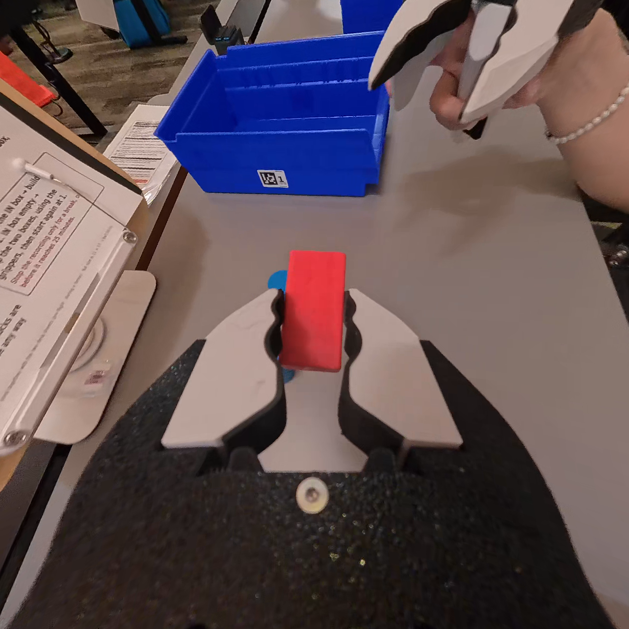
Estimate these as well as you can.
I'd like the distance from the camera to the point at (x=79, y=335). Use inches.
~9.1 in.
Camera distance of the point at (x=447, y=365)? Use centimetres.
~8.2 cm.
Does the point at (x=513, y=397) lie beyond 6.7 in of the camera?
Yes.
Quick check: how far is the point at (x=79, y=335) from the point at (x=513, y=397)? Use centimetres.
~40.5 cm.
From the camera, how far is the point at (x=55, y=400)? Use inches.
~12.6 in.
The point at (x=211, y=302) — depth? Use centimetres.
~35.1 cm.
